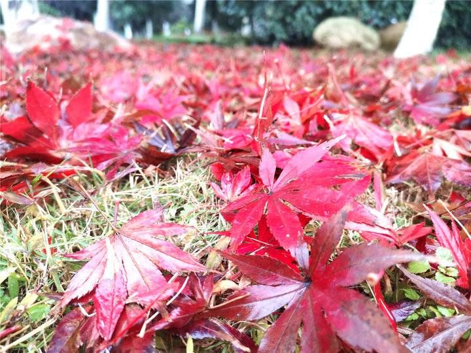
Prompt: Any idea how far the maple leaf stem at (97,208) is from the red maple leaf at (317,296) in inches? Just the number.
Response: 3.6

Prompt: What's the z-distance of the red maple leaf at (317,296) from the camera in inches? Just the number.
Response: 6.3

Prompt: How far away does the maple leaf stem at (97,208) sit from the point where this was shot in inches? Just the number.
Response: 7.2

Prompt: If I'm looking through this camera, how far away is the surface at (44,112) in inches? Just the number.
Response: 9.5

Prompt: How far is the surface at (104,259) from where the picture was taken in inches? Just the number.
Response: 7.2

